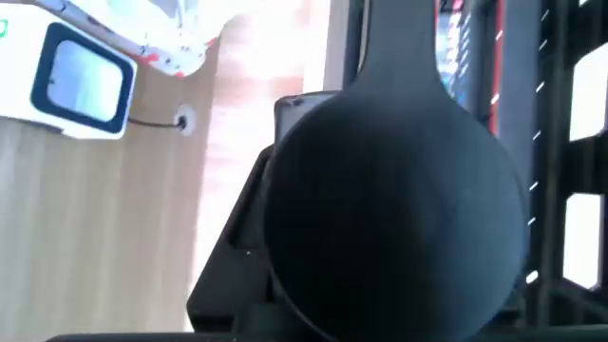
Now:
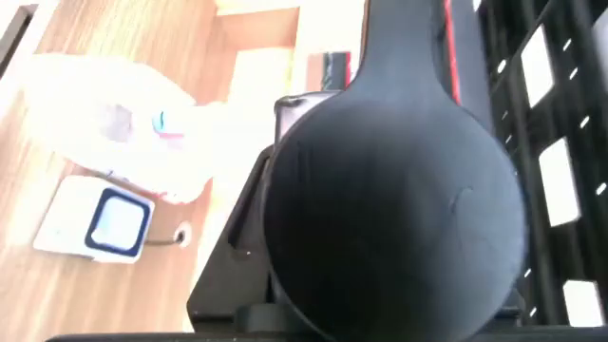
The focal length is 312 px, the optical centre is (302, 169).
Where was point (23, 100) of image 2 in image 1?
out of view
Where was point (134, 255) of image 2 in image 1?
[116, 129]
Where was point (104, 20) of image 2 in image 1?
out of view
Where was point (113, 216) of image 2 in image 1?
[74, 68]
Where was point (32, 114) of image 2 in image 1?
out of view
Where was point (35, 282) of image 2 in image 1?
out of view
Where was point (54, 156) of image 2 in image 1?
out of view
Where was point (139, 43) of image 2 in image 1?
out of view
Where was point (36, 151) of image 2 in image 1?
out of view
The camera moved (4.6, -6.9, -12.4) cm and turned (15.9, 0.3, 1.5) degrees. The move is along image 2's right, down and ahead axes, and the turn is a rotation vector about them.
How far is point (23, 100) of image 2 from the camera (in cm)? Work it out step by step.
Match in image 1: out of view, so can't triangulate
Depth ≈ 36.8 cm
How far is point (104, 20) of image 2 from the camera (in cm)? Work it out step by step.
Match in image 1: out of view, so can't triangulate
Depth ≈ 47.5 cm
